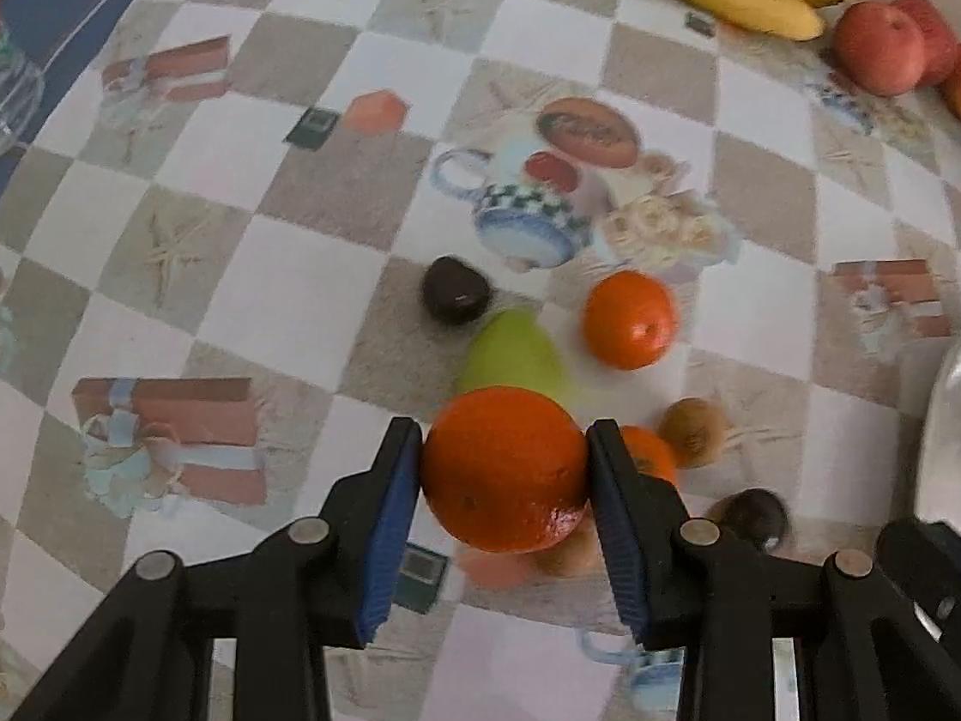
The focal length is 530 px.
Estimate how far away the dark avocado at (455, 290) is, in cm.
19.8
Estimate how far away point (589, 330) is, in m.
0.197
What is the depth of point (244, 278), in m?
0.210
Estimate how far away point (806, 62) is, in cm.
30.3
